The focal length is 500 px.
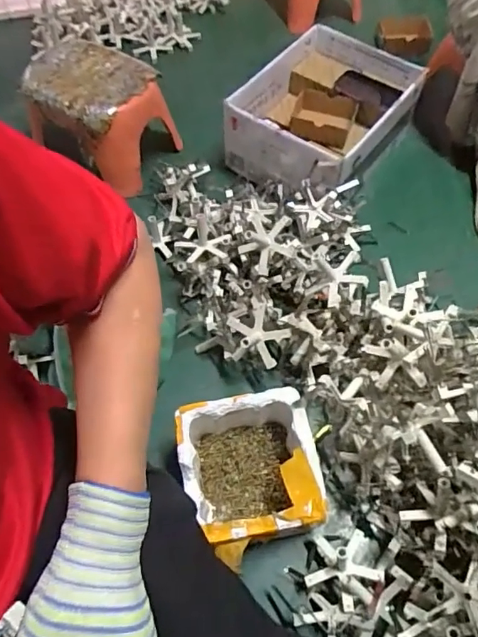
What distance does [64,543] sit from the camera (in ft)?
1.04

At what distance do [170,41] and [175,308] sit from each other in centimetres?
88.4

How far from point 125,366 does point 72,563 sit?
0.13 m

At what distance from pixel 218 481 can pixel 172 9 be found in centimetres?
138.2

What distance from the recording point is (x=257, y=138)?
1.04 meters

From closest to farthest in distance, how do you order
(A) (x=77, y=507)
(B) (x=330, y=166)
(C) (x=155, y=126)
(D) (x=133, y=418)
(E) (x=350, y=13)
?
1. (A) (x=77, y=507)
2. (D) (x=133, y=418)
3. (B) (x=330, y=166)
4. (C) (x=155, y=126)
5. (E) (x=350, y=13)

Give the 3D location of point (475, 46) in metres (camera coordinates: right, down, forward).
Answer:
(0.479, -0.553, 1.010)

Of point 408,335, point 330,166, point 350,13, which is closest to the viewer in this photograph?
point 408,335

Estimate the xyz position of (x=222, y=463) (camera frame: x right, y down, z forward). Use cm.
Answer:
(-2.7, 23.4, 80.5)

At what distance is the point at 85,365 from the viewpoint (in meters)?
0.37

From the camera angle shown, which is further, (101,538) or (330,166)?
(330,166)

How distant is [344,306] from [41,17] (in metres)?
1.29

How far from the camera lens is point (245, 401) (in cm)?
75.0

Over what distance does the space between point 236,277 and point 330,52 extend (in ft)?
2.04

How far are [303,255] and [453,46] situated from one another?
613 millimetres

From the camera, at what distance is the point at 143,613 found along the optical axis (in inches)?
12.57

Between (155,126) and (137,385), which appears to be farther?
(155,126)

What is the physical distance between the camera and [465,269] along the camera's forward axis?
1.01 metres

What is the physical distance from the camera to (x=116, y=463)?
13.69 inches

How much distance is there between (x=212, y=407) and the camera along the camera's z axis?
74.9 cm

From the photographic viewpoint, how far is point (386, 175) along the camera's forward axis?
1.16 m

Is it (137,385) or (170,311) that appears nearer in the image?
(137,385)

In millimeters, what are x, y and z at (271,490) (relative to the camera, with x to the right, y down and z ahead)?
(53, 275, 796)
